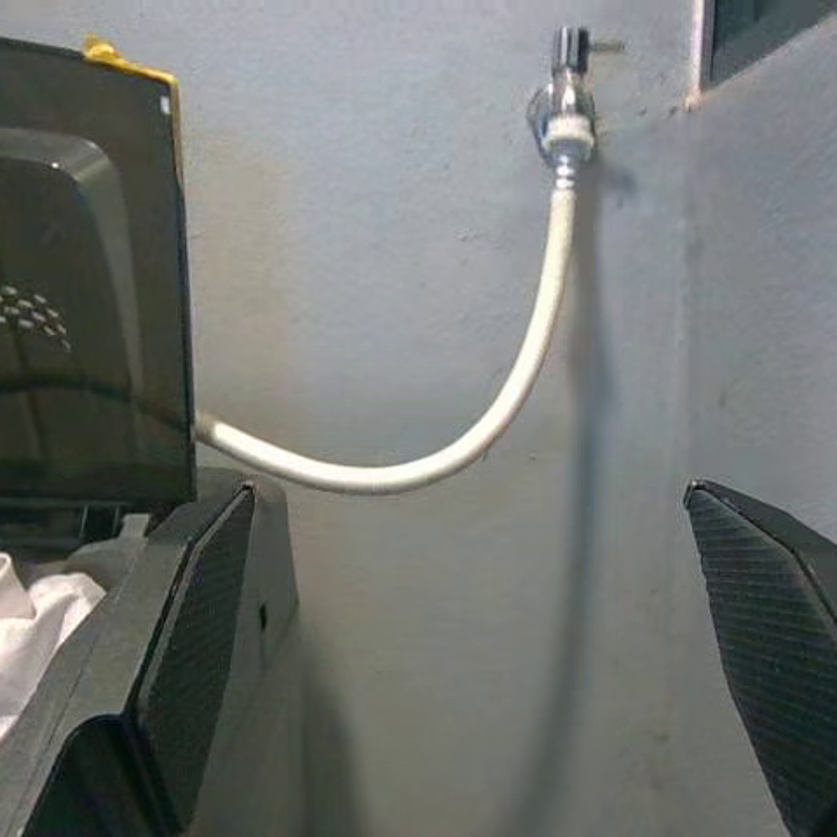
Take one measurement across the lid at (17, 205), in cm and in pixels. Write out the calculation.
Real span ≈ 27.0 cm
Endpoints: (17, 42), (17, 501)
Span in pixels = 501 − 42 = 459 px
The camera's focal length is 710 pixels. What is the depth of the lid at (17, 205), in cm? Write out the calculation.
Depth = focal length × real span ÷ span in pixels = 710 × 27.0 ÷ 459 = 41.8 cm
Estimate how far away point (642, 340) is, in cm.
58.7
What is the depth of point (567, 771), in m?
0.668
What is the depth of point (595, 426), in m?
0.604
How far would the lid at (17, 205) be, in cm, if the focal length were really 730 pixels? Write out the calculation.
Depth = focal length × real span ÷ span in pixels = 730 × 27.0 ÷ 459 = 42.9 cm
